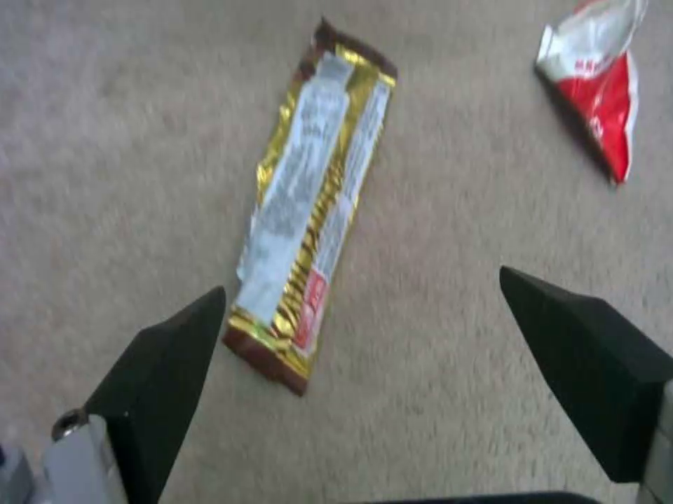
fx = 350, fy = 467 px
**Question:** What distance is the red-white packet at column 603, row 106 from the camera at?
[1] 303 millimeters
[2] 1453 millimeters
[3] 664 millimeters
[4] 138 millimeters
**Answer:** 1

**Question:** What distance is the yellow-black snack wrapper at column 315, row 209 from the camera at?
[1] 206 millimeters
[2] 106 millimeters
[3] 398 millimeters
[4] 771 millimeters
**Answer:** 1

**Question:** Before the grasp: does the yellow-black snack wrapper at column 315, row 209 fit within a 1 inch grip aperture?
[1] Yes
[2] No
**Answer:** 2

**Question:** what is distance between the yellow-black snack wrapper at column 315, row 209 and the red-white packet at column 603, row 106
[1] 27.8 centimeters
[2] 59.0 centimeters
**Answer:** 1

